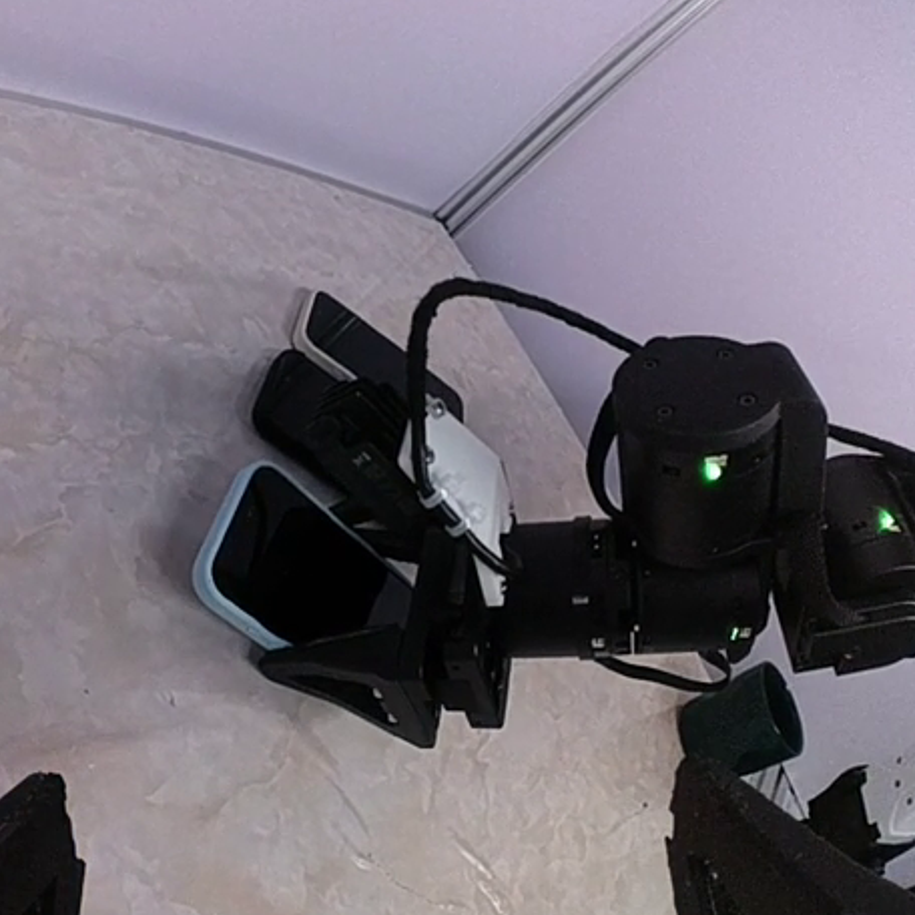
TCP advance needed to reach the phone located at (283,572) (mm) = 185
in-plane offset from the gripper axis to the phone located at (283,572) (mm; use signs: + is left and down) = +34, +85
